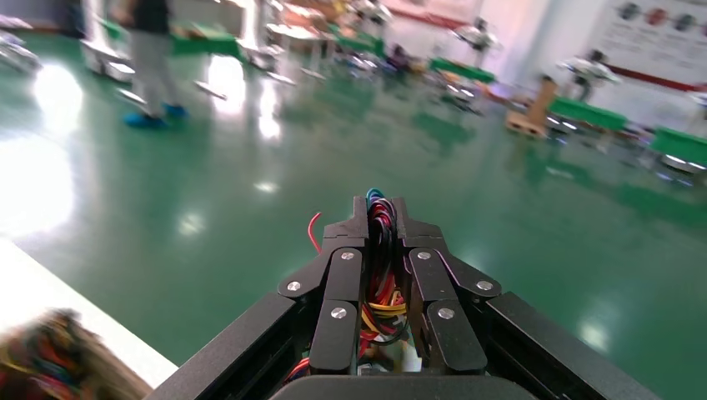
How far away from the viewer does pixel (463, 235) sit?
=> Roughly 2.45 meters.
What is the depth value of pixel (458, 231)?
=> Roughly 2.48 meters.
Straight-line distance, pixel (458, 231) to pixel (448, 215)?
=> Roughly 0.19 meters.
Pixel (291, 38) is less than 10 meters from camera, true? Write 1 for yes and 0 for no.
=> 1
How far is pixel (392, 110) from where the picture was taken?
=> Roughly 4.50 meters.
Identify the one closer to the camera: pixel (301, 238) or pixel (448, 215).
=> Pixel (301, 238).
